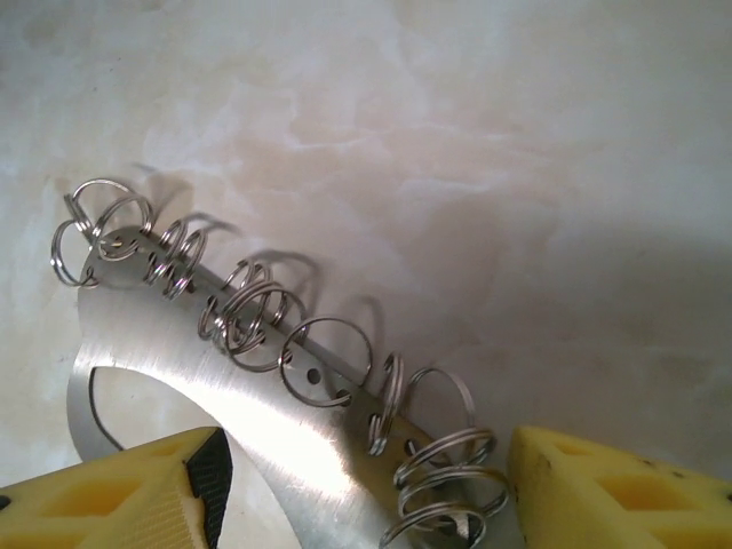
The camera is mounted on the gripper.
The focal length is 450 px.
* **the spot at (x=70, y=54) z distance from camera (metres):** 0.180
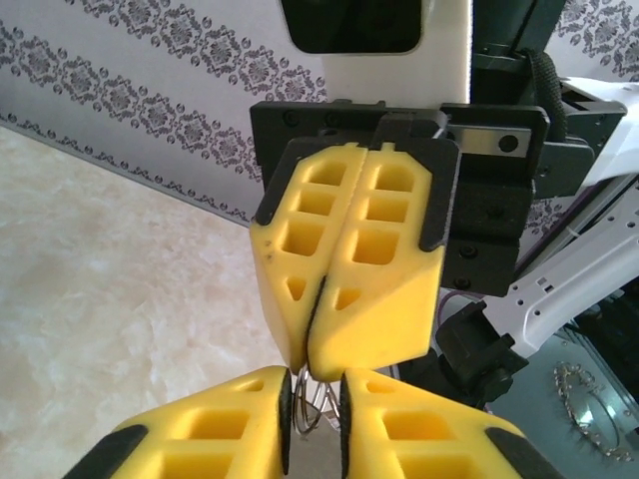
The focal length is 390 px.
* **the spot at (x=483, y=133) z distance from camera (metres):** 0.131
